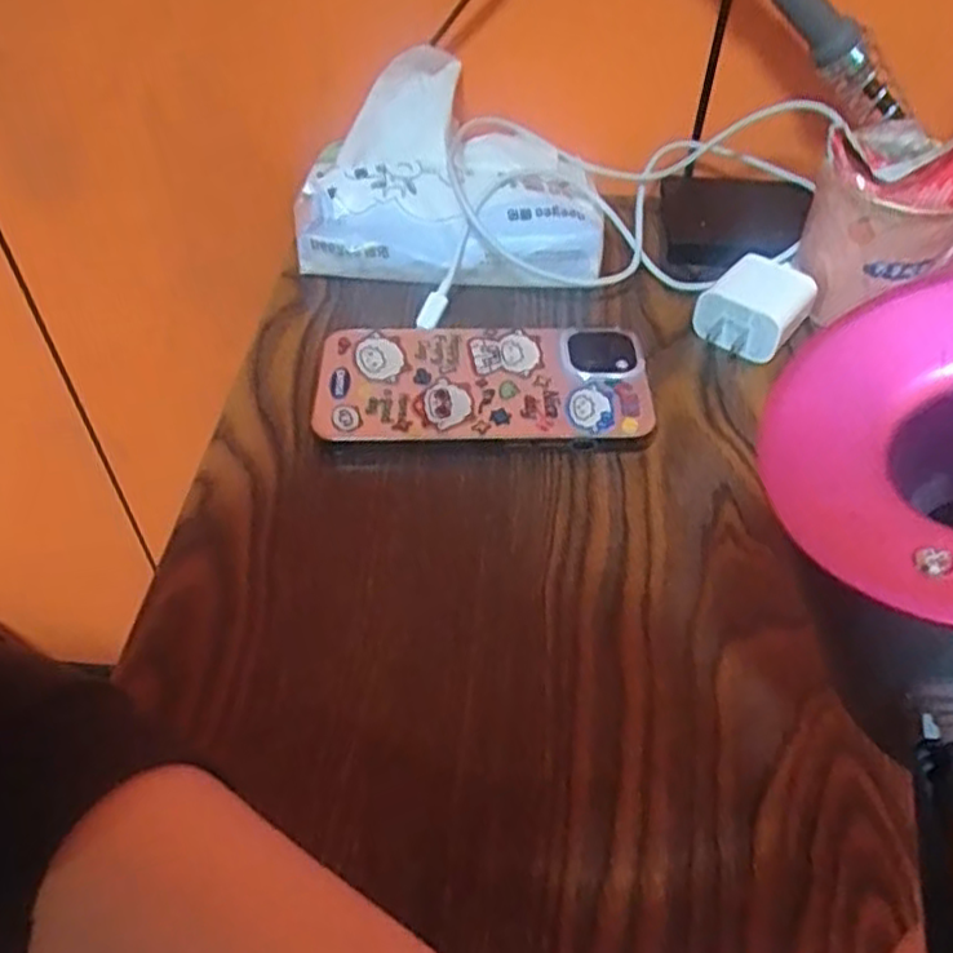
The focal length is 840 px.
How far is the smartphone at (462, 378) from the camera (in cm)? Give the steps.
Opposite edges: (314, 389), (651, 389)
Physical size across the view ≈ 14.6 cm
Apparent size = 651 - 314 = 337 px
Distance = focal length × physical size / apparent size = 840 × 14.6 / 337 = 36.4 cm
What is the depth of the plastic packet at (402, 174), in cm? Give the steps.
Opposite edges: (293, 218), (604, 218)
Physical size across the view ≈ 15.4 cm
Apparent size = 604 - 293 = 311 px
Distance = focal length × physical size / apparent size = 840 × 15.4 / 311 = 41.6 cm
